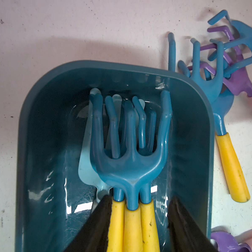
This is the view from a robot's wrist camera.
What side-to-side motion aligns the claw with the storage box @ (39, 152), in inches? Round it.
left by 3 in
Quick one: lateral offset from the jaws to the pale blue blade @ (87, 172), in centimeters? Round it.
left by 6 cm
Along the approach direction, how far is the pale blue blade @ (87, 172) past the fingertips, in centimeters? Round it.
6 cm
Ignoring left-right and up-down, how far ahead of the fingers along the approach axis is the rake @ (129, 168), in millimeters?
45 mm
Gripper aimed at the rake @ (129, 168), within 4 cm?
yes
